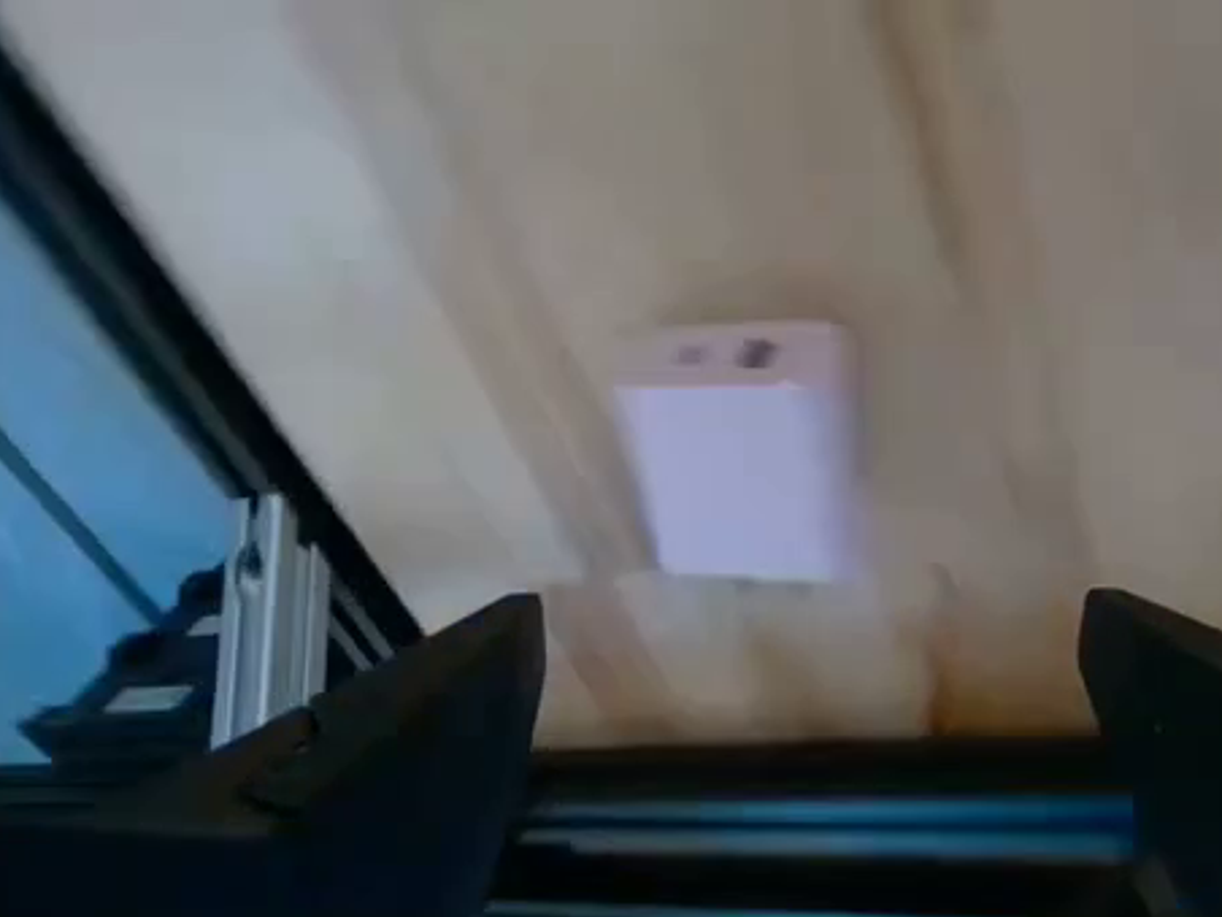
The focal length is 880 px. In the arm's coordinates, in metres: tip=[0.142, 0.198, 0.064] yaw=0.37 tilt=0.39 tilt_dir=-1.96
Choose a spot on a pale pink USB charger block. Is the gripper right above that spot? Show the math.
Pale pink USB charger block: pixel (734, 390)
Spot straight below the gripper: (905, 345)
Error right in the image ≈ -0.027 m
Error up in the image ≈ -0.001 m
Image right, in the arm's axes = (cos(yaw), sin(yaw)) = (cos(0.37), sin(0.37)) = (0.932, 0.362)
Image up, in the arm's axes = (-sin(yaw), cos(yaw)) = (-0.362, 0.932)
Move = error right × image right + error up × image up = -0.027 × (0.932, 0.362) + (-0.001) × (-0.362, 0.932) = (-0.025, -0.011) m
New position = tip + move = (0.142, 0.198) + (-0.025, -0.011) = (0.117, 0.187) m
Length of the move = √((-0.025)² + (-0.011)²) = 0.027 m
Lined up (within 0.02 m)? 0.027 ≥ 0.02, so no
